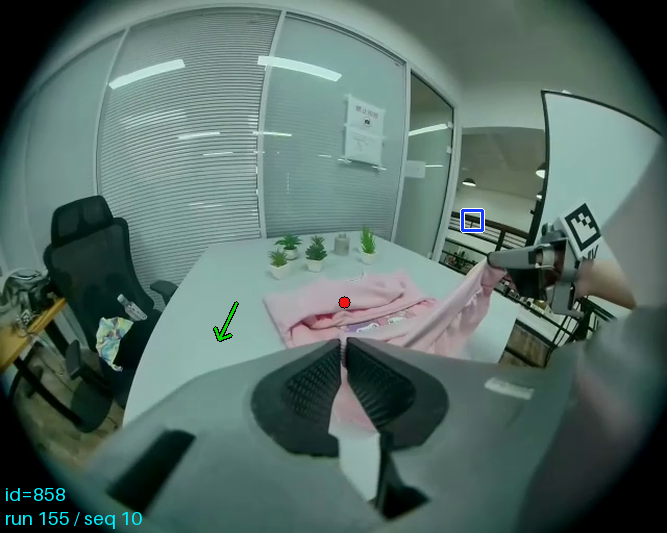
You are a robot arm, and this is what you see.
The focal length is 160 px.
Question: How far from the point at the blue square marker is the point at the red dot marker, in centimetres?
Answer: 230.0 cm.

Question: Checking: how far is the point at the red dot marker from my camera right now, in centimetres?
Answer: 33.6 cm.

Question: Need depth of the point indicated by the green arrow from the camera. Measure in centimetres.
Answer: 25.1 cm.

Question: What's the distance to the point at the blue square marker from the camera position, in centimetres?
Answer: 167.2 cm.

